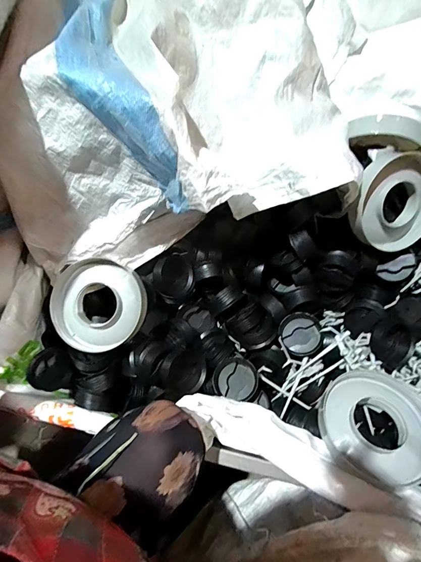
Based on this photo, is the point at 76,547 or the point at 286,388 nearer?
the point at 76,547

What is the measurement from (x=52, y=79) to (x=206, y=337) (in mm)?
466

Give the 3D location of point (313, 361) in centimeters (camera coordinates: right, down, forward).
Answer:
(17.8, 13.9, 54.6)

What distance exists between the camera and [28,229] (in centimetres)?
51.6

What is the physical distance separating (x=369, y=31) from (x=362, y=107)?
214mm

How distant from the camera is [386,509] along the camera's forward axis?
401mm

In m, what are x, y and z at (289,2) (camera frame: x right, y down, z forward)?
(0.127, -0.448, 0.508)

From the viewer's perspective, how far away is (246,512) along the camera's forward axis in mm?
502

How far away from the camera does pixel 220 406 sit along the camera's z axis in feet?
1.605

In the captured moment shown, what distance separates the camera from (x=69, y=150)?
462 mm

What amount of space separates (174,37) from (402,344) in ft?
2.035

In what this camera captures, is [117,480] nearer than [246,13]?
Yes

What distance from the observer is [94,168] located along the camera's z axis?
48.6cm

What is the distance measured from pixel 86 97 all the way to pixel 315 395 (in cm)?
57.3

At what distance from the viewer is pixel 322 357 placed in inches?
21.33

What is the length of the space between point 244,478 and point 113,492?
0.313 m

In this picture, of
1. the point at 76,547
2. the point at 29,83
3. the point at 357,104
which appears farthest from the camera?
the point at 357,104

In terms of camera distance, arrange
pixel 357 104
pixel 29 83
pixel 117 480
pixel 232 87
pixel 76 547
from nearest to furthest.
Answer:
1. pixel 76 547
2. pixel 117 480
3. pixel 29 83
4. pixel 232 87
5. pixel 357 104

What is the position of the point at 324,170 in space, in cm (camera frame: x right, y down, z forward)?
(16.5, -16.0, 45.6)

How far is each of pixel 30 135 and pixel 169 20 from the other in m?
0.269

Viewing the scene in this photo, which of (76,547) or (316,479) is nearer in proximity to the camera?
(76,547)

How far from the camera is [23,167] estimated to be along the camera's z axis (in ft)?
1.526

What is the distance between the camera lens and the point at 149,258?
58.9 centimetres
